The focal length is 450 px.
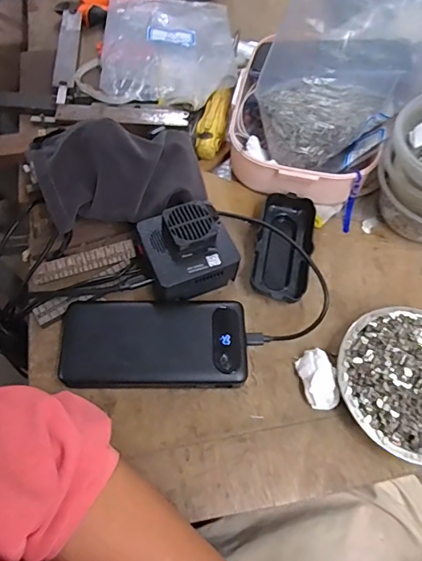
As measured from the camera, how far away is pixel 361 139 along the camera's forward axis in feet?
1.499

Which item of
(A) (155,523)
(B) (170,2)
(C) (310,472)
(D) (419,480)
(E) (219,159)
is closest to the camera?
(A) (155,523)

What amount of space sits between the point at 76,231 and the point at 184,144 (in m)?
0.138

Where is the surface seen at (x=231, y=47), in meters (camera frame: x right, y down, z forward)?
(0.026, -0.296, 0.556)

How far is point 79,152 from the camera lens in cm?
38.3

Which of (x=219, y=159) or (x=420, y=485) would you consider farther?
(x=219, y=159)

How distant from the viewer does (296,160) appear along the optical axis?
43.8cm

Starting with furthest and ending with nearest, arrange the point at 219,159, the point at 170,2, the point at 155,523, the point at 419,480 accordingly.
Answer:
the point at 170,2, the point at 219,159, the point at 419,480, the point at 155,523

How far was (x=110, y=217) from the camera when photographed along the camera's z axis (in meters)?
0.411

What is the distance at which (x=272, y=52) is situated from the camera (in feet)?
1.350

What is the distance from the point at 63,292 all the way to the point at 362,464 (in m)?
0.286

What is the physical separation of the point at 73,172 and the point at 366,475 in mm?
344

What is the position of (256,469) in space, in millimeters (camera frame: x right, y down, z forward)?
(35, 147, 365)

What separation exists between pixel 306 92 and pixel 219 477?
1.156 ft

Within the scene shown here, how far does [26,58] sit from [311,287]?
17.43 inches

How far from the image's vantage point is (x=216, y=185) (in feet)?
1.530

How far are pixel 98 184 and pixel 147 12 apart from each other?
0.324 metres

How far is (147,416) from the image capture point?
0.380 meters

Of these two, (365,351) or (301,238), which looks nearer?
(365,351)

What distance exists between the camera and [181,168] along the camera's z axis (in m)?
0.438

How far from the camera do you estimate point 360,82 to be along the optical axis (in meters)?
0.408

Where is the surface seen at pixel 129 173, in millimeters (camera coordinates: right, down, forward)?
(-74, -97, 400)

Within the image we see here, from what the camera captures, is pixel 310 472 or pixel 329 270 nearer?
pixel 310 472
